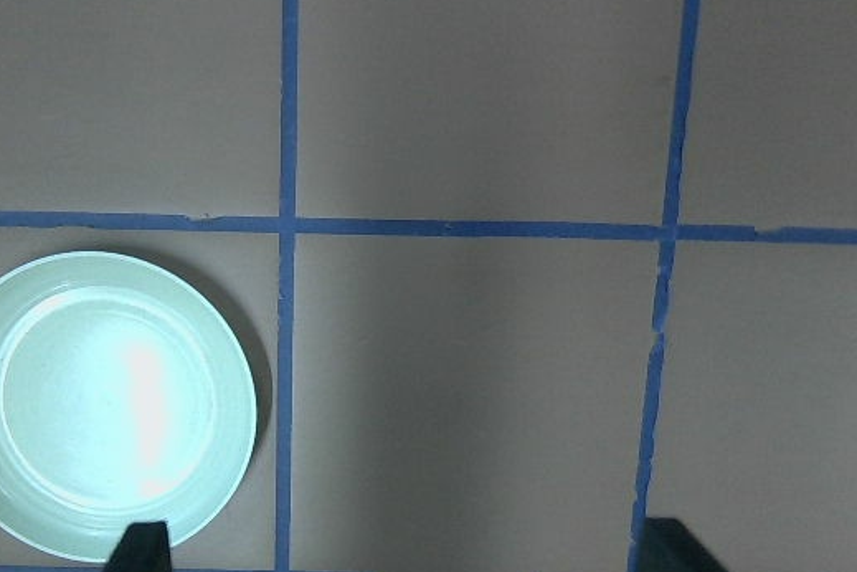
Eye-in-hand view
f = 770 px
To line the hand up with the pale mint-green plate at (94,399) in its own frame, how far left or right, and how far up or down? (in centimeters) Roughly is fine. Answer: To line the gripper up with the pale mint-green plate at (94,399) in its own frame, it should move 18 cm left and 6 cm down.
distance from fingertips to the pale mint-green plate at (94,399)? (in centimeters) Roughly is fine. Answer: From the fingertips, the distance to the pale mint-green plate at (94,399) comes to 38 cm.
